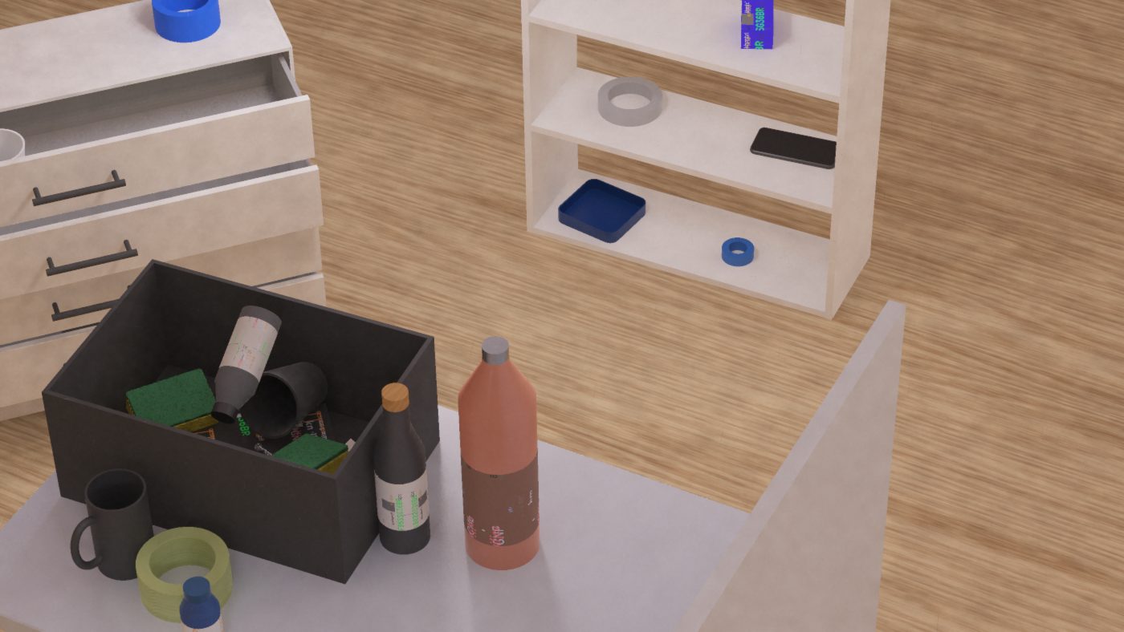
Could you estimate how far the bottle located at (200, 607) is from the camera? In m, please. Digits only.
3.01
the depth at the mug located at (115, 523)? In m, please. Digits only.
3.11
Can you tell how far point (144, 580) is from the camera? In m, please. Digits only.
3.11
Give me the range from the camera to point (222, 270). In m, please. Digits only.
4.23
Depth to point (556, 97), please. In m, please. Digits only.
4.65
Is point (612, 318) or point (185, 475) the nearer one?
point (185, 475)
Tell me the distance between the mug located at (115, 523) and the bottle located at (200, 607). In m, please. Digits only.
0.17
Distance of point (413, 400) from the lens? In m, please. Digits only.
3.22
